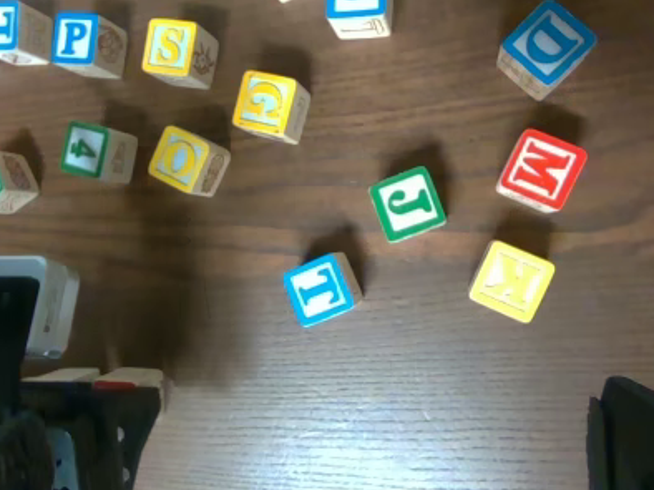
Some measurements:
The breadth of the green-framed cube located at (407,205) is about 1.2 inches.
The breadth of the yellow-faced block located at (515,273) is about 1.2 inches.
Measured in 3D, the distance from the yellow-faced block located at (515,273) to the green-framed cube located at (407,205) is 2.3 inches.
